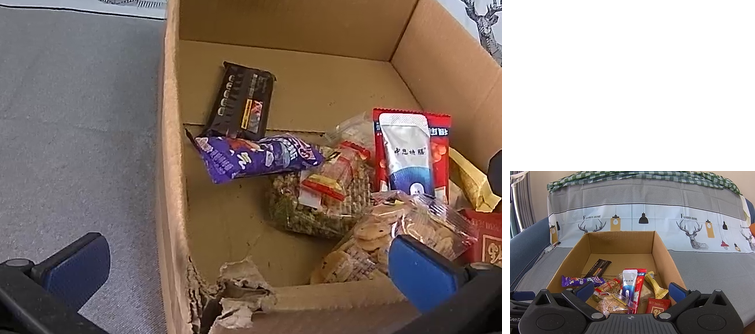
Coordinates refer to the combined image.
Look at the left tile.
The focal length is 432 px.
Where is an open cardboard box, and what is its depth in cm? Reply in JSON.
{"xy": [293, 26], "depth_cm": 45.6}
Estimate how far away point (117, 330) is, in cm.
24.6
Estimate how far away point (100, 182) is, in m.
0.33
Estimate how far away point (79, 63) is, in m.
0.43
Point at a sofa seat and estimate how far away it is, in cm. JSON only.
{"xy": [4, 119], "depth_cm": 34.9}
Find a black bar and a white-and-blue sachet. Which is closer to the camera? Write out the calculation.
Black bar: at (244, 98), depth ~ 37.4 cm
White-and-blue sachet: at (406, 162), depth ~ 30.5 cm
Compare the depths: 30.5 < 37.4
Answer: white-and-blue sachet
